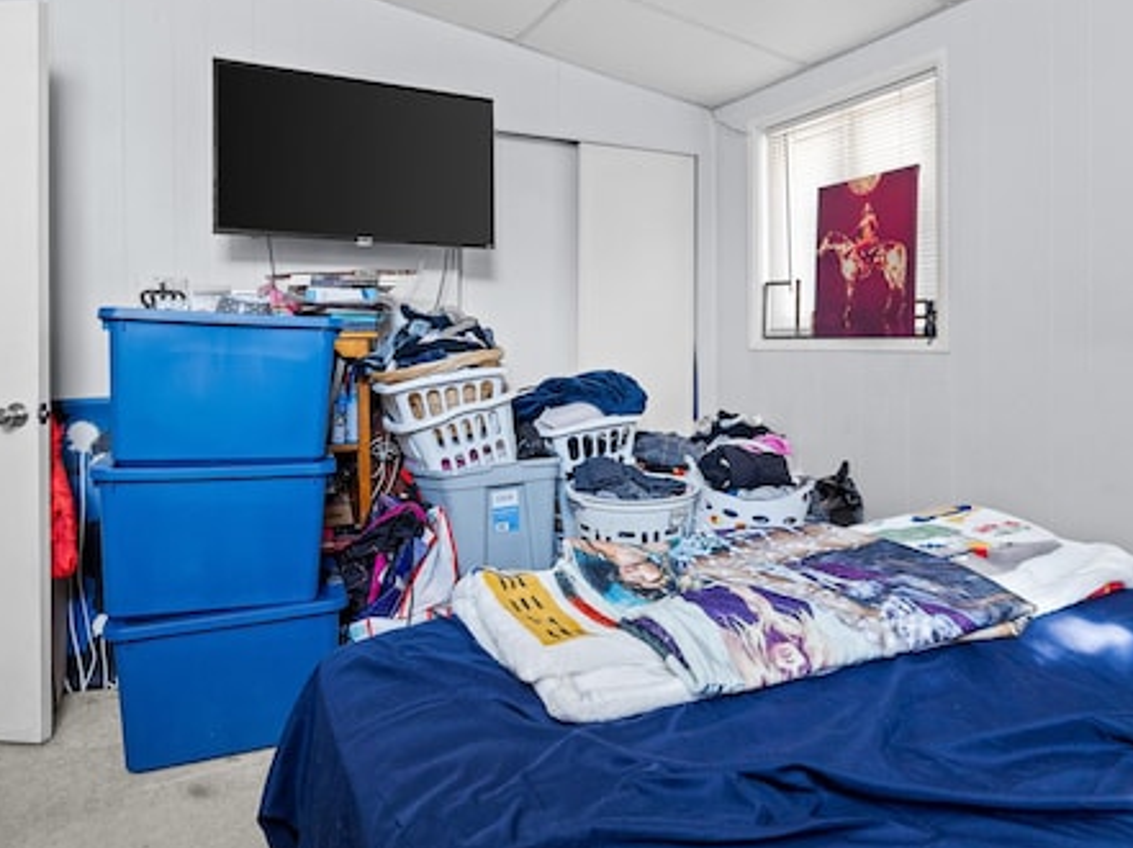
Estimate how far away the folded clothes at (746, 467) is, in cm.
233.2
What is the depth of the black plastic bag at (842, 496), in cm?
256.8
